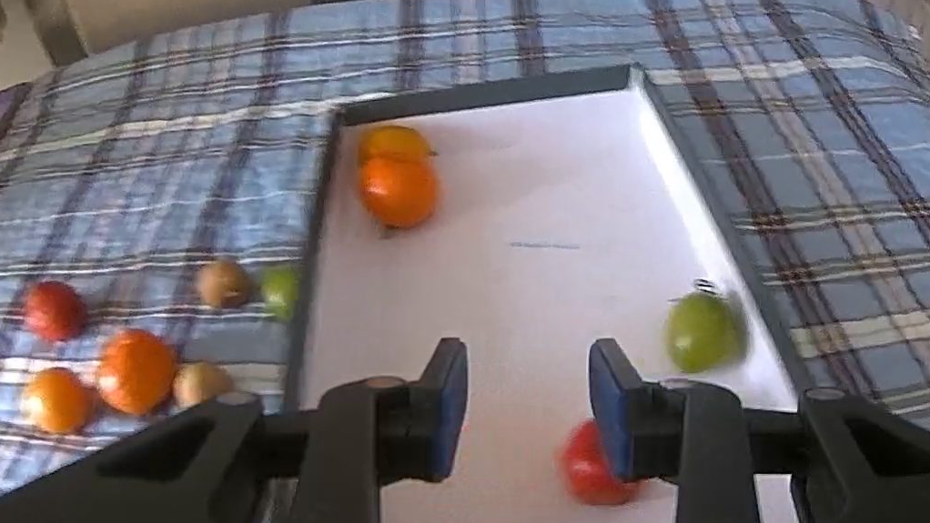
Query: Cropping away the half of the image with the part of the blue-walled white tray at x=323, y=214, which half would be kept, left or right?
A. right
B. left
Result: A
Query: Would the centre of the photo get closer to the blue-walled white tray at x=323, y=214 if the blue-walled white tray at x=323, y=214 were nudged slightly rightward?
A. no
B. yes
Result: B
